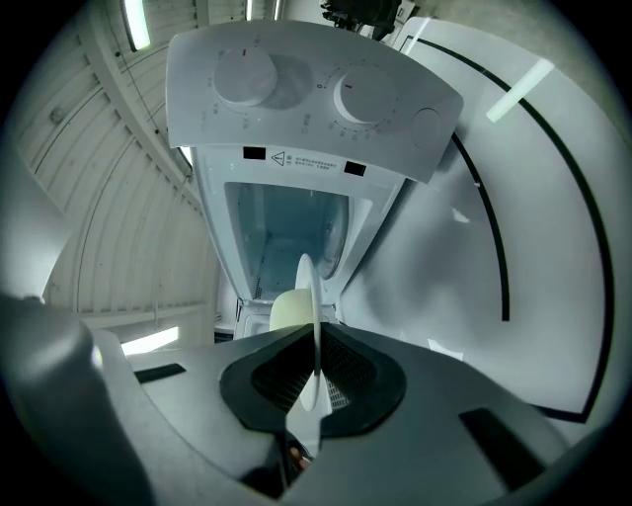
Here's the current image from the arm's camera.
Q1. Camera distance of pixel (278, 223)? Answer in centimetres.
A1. Roughly 49.0 centimetres.

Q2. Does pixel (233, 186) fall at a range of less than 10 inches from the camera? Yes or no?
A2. Yes.

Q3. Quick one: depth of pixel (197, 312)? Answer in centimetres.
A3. Roughly 260.5 centimetres.

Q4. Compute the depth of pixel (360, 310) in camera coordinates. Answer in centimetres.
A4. Roughly 27.9 centimetres.

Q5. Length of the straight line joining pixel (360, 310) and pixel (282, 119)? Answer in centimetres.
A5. Roughly 30.9 centimetres.

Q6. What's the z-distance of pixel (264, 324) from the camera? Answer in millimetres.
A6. Roughly 312 millimetres.

